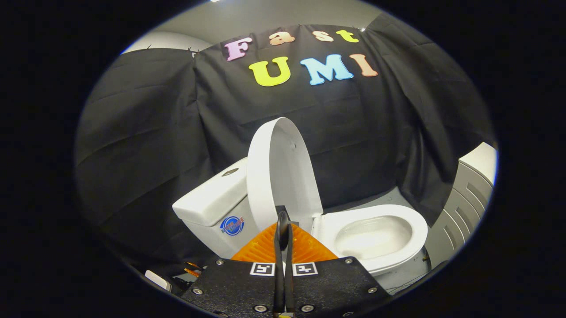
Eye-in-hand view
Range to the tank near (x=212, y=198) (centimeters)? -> 19.1 cm.
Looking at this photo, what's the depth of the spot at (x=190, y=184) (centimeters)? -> 82.5 cm.
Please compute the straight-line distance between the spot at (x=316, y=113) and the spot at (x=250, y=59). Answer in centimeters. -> 84.2 cm.
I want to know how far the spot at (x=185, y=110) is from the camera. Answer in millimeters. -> 832 mm.
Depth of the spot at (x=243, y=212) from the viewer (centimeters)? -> 23.4 cm.
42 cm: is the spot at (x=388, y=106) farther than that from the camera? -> Yes.
